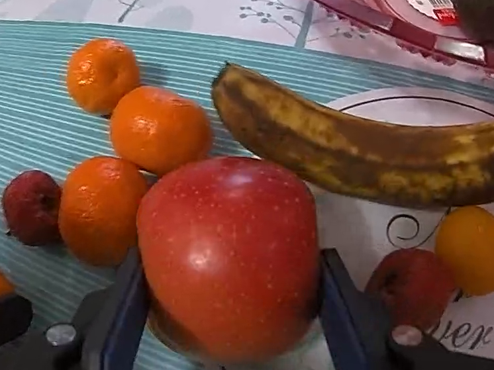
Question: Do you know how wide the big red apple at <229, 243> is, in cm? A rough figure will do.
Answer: 5 cm

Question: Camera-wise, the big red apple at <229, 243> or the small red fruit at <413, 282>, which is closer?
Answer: the big red apple

